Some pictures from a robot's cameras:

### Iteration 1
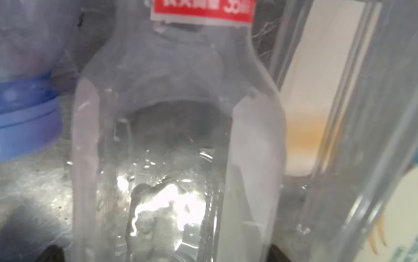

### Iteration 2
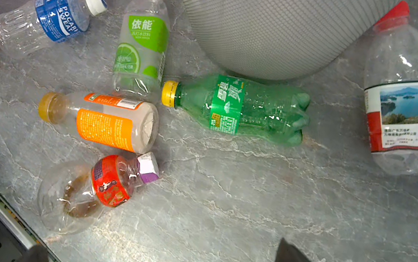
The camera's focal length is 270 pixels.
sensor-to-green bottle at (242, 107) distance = 294 millimetres.
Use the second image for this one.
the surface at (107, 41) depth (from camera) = 375 millimetres.
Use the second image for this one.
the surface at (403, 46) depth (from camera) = 315 millimetres.
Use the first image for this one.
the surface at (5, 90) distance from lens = 72 millimetres.
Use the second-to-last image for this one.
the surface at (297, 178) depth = 147 millimetres.
